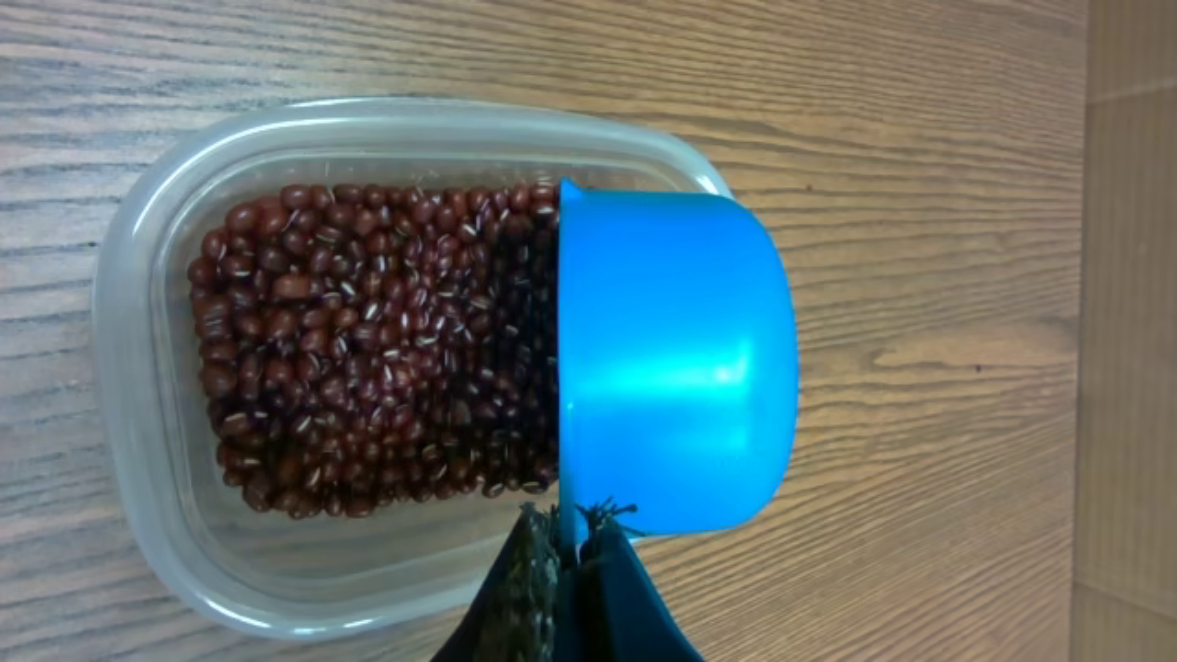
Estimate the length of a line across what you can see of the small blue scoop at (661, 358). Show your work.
Actual size ≈ 4.7 cm
Edges: (558, 358), (797, 358)
Apparent size = 797 - 558 = 239 px
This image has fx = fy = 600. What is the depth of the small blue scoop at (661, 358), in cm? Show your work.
Depth = focal length × actual size / apparent size = 600 × 4.7 / 239 = 11.8 cm
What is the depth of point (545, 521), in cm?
8.6
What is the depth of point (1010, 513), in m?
0.421
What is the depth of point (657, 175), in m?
0.170
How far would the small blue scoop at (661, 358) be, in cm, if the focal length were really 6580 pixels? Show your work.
Depth = focal length × actual size / apparent size = 6580 × 4.7 / 239 = 129.4 cm
